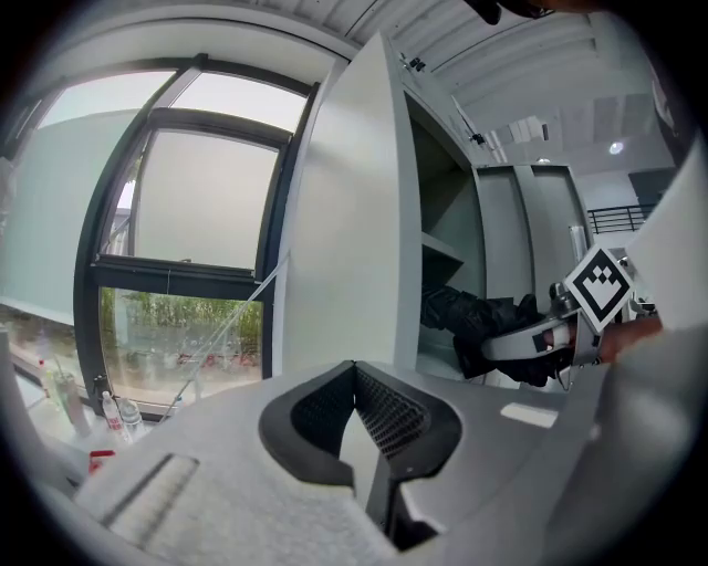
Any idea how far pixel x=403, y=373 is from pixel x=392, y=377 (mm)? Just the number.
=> 10
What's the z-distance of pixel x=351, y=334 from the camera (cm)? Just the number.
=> 16.2
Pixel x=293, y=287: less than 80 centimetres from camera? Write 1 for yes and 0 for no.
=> 1
